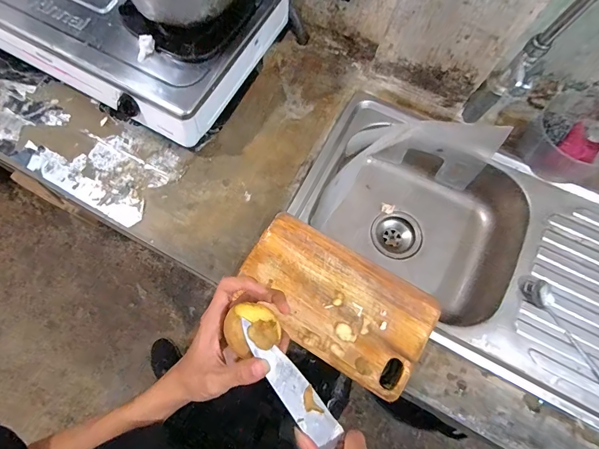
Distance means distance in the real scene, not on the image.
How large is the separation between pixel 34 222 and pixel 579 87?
67.85 inches

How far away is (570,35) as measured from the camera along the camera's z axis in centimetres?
59.6

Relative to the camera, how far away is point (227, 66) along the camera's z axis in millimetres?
611

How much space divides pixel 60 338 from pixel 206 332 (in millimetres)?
1262

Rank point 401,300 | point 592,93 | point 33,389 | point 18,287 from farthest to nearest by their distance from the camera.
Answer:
point 18,287, point 33,389, point 592,93, point 401,300

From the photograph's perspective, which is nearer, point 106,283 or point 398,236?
point 398,236

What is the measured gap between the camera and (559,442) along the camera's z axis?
0.560 m

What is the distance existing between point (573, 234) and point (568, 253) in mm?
35

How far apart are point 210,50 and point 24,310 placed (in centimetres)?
128.6

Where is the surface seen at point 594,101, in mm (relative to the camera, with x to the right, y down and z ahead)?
(515, -217, 680)

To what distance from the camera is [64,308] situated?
1.274 meters

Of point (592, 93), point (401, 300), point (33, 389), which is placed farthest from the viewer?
point (33, 389)

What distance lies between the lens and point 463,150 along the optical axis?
713 millimetres

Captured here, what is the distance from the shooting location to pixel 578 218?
2.200ft

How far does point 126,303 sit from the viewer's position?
1302 millimetres

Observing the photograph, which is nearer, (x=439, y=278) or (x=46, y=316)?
(x=439, y=278)

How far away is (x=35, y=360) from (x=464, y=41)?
62.82 inches

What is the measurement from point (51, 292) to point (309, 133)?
1.241 m

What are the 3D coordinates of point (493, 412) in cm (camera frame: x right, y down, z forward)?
(29.1, 28.5, 56.7)

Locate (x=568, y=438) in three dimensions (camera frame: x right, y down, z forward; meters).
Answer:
(0.391, 0.316, 0.562)

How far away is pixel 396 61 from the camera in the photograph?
68.8cm

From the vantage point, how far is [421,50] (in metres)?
0.655
